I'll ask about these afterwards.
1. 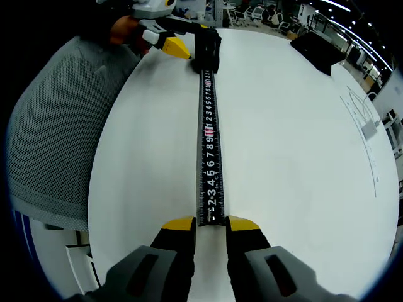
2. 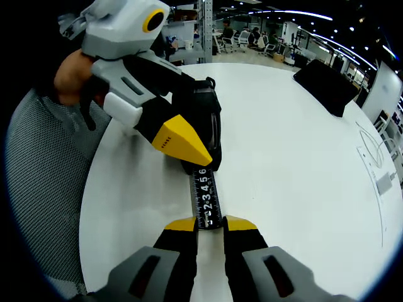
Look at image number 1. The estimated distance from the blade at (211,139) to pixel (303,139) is 13.6 cm.
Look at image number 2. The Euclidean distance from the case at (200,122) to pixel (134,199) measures 11.6 cm.
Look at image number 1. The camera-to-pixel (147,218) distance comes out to 12.7 cm.
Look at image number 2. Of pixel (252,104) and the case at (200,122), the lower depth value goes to the case at (200,122).
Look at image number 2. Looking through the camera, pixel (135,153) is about 17.7 cm away.
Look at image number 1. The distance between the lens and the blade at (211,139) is 15.1 cm.
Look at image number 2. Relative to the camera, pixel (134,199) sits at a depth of 13.6 cm.
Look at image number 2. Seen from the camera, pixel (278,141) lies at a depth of 18.1 cm.
